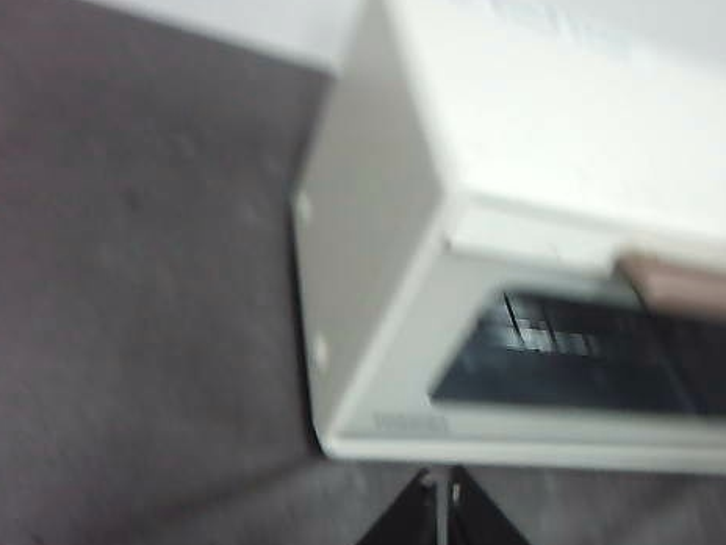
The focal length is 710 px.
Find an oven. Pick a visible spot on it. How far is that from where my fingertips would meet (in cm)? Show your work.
Where the fingertips would meet: at (443, 462), depth ≈ 13.3 cm
Oven: at (590, 271), depth ≈ 29.6 cm
Forward = object depth - fingertip depth = 29.6 - 13.3 = 16.3 cm
Right of the fingertips ≈ 6.1 cm
Down from the fingertips ≈ -4.7 cm
Distance = sqrt(forward^2 + right^2 + down^2) = sqrt(16.3^2 + 6.1^2 + (-4.7)^2) = 18.0 cm
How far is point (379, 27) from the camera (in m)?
0.35
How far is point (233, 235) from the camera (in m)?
0.49
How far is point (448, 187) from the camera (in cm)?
25.3
